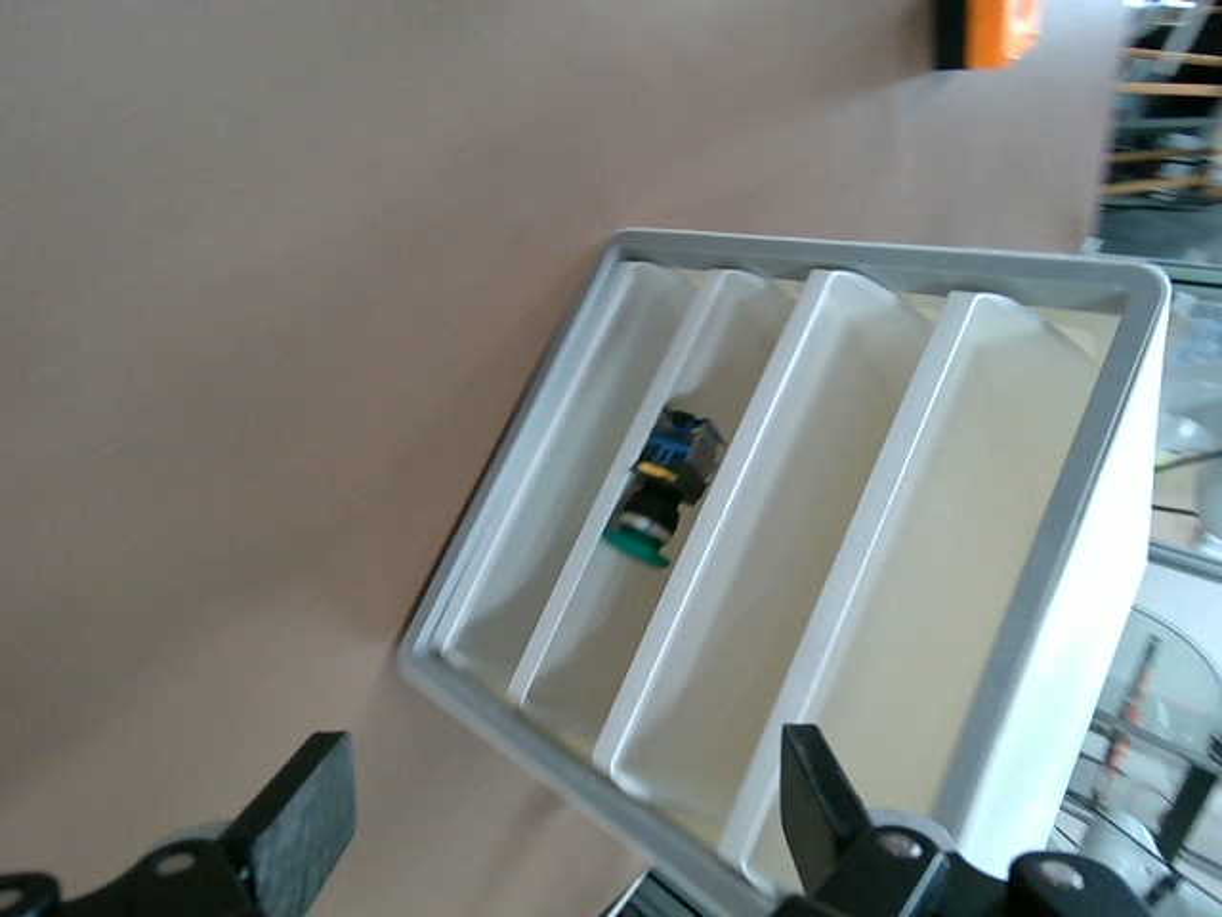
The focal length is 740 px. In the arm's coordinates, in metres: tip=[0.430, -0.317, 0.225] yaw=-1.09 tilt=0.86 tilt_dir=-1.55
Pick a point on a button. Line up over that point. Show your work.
Button: pixel (659, 512)
Going straight down, the gripper lands at: (192, 459)
Gap right in the image ≈ 0.170 m
Gap up in the image ≈ -0.052 m
Image right, in the arm's axes = (cos(yaw), sin(yaw)) = (cos(-1.09), sin(-1.09)) = (0.462, -0.887)
Image up, in the arm's axes = (-sin(yaw), cos(yaw)) = (0.887, 0.462)
Move = gap right * image right + gap up * image up = 0.170 * (0.462, -0.887) + (-0.052) * (0.887, 0.462) = (0.032, -0.175) m
New position = tip + move = (0.430, -0.317) + (0.032, -0.175) = (0.462, -0.492) m
Distance to move = sqrt(0.032^2 + (-0.175)^2) = 0.178 m
Lined up to begin with (within 0.02 m)? 0.178 >= 0.02, so no
